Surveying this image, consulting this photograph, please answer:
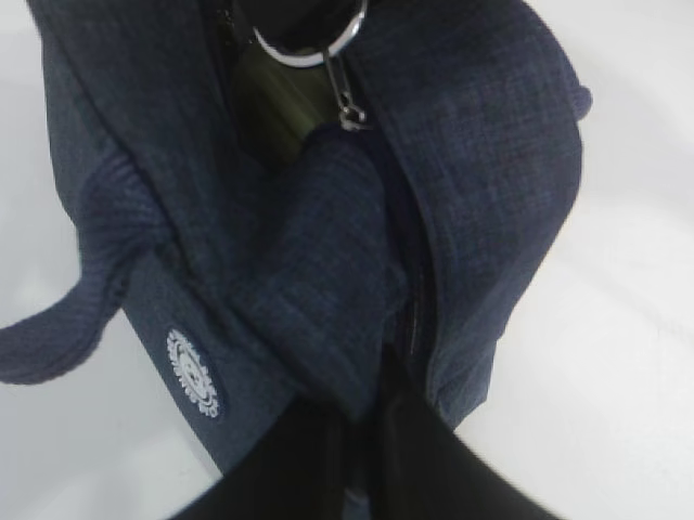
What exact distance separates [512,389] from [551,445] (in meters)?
0.032

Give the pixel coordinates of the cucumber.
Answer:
[272, 103]

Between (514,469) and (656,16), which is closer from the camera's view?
(514,469)

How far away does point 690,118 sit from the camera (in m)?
0.372

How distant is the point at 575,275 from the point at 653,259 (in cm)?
5.2

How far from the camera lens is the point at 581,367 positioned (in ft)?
0.959

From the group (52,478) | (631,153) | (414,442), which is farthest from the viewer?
(631,153)

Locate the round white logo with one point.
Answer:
[192, 374]

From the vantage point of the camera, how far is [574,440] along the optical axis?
274mm

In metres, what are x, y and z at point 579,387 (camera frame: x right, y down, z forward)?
(0.124, 0.078, 0.287)

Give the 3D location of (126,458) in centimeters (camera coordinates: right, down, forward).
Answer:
(-10.4, 10.2, 25.3)

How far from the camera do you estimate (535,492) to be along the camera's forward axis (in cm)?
26.2

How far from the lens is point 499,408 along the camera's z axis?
279mm

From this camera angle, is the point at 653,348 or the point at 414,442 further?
the point at 653,348

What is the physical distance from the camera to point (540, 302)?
1.010ft

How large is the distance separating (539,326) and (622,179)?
0.124 metres

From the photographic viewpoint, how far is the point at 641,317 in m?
0.308

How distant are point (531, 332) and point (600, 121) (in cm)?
16.7

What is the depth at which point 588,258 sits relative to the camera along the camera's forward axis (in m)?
0.323
